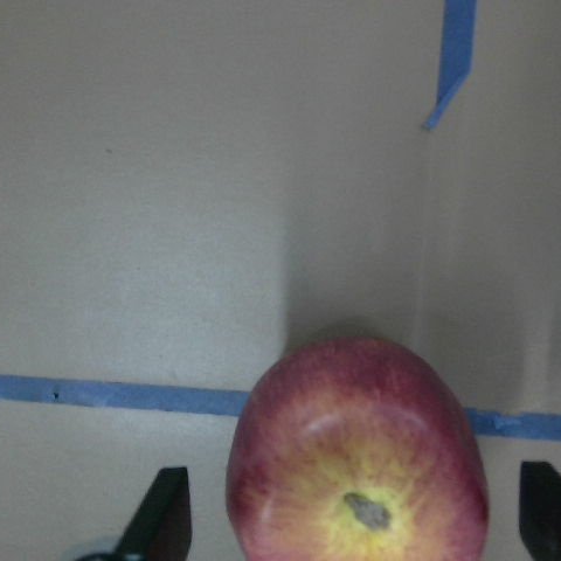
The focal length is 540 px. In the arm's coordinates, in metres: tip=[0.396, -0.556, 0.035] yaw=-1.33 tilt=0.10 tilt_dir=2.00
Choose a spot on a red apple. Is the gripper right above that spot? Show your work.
Red apple: pixel (357, 466)
Going straight down, the gripper lands at: (352, 479)
Gap right in the picture: about 0.002 m
Gap up in the picture: about 0.016 m
Picture right, in the arm's axes = (cos(yaw), sin(yaw)) = (cos(-1.33), sin(-1.33)) = (0.238, -0.971)
Picture up, in the arm's axes = (-sin(yaw), cos(yaw)) = (0.971, 0.238)
Move = gap right * picture right + gap up * picture up = 0.002 * (0.238, -0.971) + 0.016 * (0.971, 0.238) = (0.016, 0.002) m
Goal = tip + move = (0.396, -0.556) + (0.016, 0.002) = (0.412, -0.554) m
Length of the move = sqrt(0.016^2 + 0.002^2) = 0.016 m
Lined up (within 0.02 m)? 0.016 < 0.02, so yes
